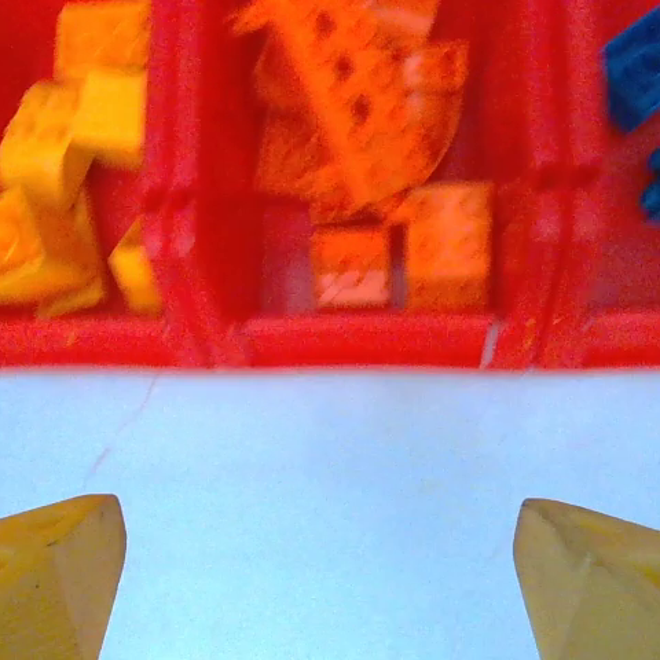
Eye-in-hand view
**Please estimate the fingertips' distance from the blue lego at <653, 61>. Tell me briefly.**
About 22.3 cm straight-line.

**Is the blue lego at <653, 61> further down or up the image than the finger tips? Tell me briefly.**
The blue lego at <653, 61> is further up in the image.

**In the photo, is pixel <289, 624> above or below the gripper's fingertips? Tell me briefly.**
Pixel <289, 624> appears below the gripper's fingertips in the photo.

